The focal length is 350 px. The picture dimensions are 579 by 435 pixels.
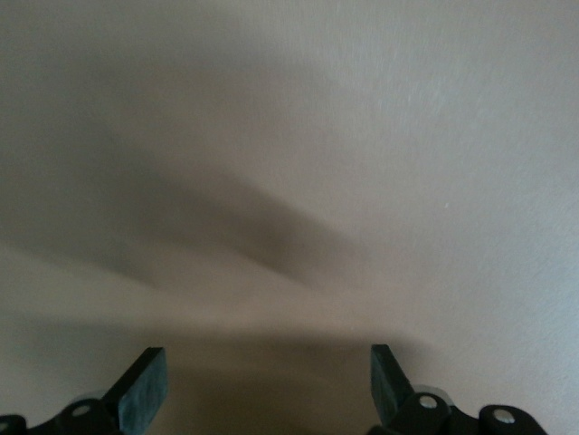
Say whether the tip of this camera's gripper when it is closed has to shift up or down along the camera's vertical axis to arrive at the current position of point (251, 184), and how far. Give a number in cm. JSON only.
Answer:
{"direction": "up", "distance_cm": 8.3}

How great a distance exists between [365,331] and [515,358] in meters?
0.116

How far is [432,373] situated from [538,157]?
164 millimetres

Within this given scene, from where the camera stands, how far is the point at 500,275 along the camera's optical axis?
22.1 centimetres

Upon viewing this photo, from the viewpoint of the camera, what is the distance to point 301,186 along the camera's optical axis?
0.194m

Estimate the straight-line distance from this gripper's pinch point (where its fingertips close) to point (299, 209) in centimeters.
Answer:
7.9

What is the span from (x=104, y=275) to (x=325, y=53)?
0.594 feet

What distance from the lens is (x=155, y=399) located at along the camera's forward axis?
138mm

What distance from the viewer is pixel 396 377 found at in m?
0.120

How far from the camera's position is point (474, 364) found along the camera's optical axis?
0.253 meters

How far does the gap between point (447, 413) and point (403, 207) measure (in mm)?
122

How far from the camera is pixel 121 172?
0.189 m

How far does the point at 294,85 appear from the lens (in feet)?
0.566

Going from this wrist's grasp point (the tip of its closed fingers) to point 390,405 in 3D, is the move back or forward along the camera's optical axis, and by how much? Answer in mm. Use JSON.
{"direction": "back", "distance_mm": 46}

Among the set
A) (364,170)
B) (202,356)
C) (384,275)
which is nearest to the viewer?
(364,170)

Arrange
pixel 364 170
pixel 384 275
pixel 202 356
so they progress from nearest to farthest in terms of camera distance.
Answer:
pixel 364 170 → pixel 384 275 → pixel 202 356

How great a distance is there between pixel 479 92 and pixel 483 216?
70mm

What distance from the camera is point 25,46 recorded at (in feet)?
0.533

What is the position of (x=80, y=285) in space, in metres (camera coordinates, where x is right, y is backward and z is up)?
(-0.132, -0.218, -0.040)

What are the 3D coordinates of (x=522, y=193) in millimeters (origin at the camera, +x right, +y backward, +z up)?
(132, -199, 16)

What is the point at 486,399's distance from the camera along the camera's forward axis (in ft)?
0.881

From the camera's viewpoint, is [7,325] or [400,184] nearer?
[400,184]

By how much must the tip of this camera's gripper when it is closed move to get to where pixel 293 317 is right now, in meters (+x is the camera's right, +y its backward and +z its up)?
(0.011, -0.068, -0.001)

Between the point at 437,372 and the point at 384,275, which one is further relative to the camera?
the point at 437,372

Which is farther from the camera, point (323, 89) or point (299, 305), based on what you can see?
point (299, 305)

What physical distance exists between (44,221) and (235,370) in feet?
0.511

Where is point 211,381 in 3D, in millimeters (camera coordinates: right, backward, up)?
(-59, -255, -117)
